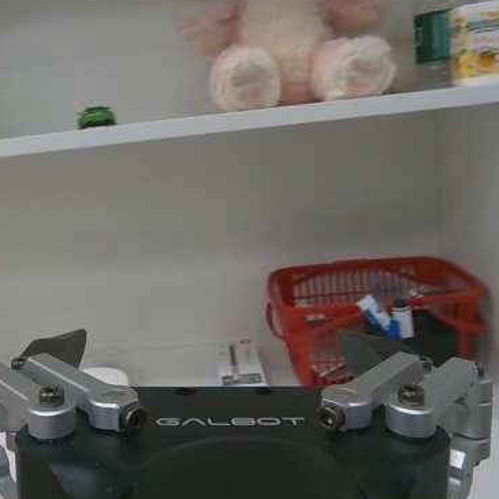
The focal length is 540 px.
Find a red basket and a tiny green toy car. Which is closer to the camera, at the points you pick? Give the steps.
Red basket: pixel (324, 285), depth ~ 79.1 cm
Tiny green toy car: pixel (96, 116), depth ~ 59.0 cm
Compare the depths: 59.0 < 79.1
Closer to the camera: tiny green toy car
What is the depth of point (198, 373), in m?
0.74
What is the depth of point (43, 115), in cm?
79.3
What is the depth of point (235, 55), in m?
0.54
